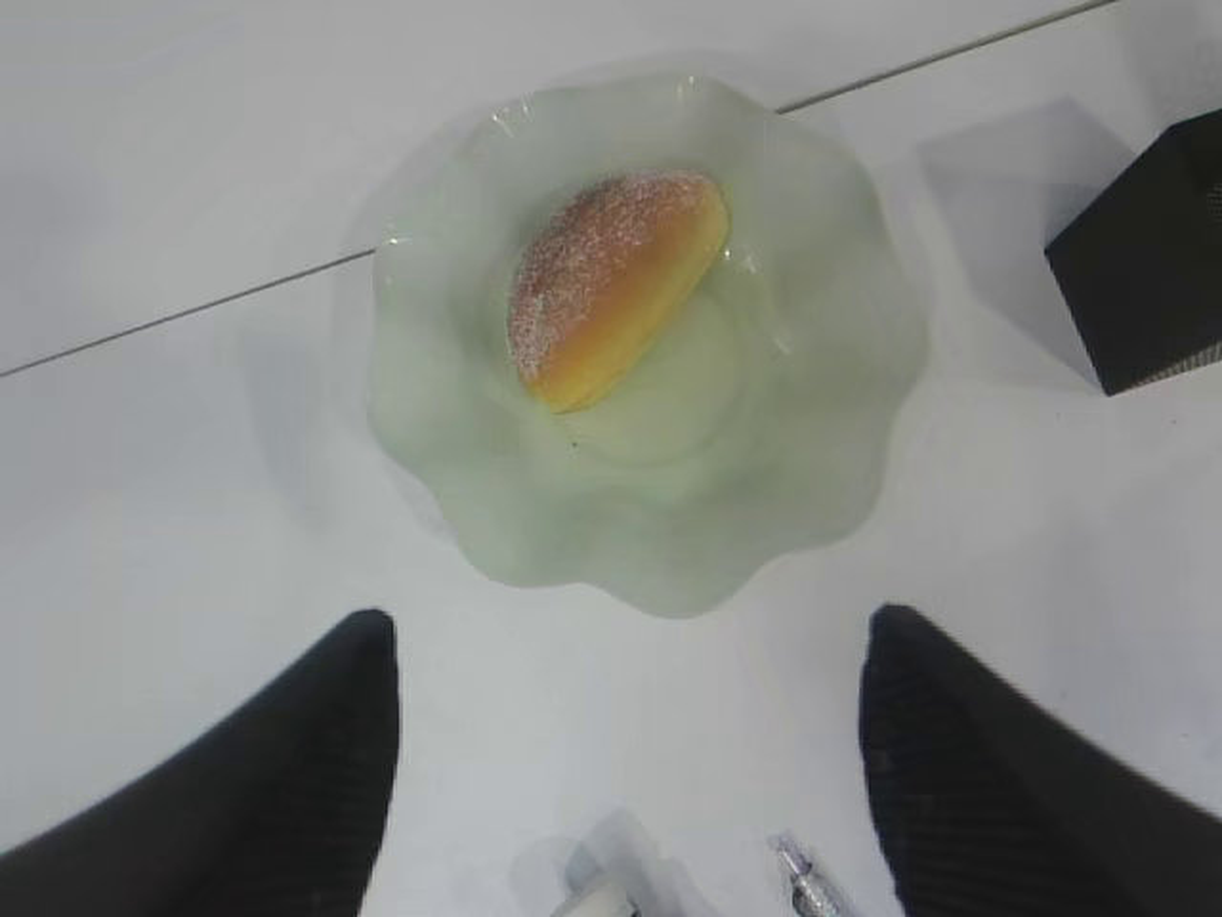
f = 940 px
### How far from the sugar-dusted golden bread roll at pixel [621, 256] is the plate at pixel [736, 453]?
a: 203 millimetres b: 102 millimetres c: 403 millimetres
b: 102 millimetres

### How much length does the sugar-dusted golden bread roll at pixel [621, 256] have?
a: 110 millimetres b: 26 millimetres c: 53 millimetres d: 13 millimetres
a: 110 millimetres

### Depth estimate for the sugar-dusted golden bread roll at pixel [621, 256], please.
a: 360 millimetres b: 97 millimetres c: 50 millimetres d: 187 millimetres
a: 360 millimetres

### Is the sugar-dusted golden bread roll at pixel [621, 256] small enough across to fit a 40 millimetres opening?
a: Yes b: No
b: No

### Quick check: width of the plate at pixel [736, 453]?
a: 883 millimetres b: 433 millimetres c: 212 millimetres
c: 212 millimetres

